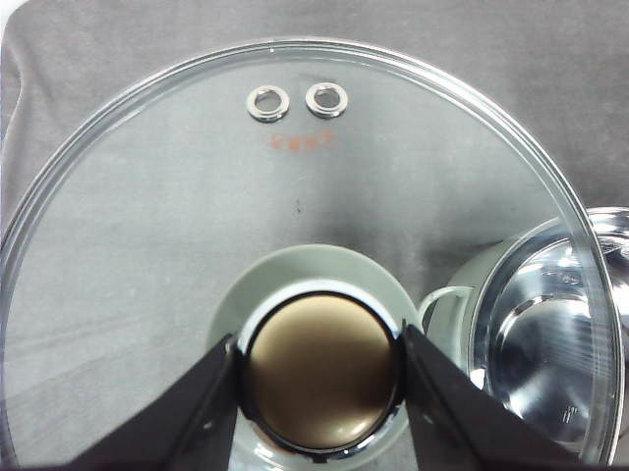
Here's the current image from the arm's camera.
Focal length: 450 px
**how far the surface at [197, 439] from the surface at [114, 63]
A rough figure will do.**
Somewhere around 57 cm.

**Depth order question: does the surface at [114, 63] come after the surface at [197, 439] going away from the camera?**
Yep.

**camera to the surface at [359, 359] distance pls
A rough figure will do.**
I'd estimate 11 cm.

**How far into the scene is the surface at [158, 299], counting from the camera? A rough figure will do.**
The camera is 46 cm from the surface at [158, 299].

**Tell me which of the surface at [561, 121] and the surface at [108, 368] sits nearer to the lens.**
The surface at [108, 368] is closer.

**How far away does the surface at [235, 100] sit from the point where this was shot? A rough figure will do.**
Roughly 48 cm from the viewpoint.

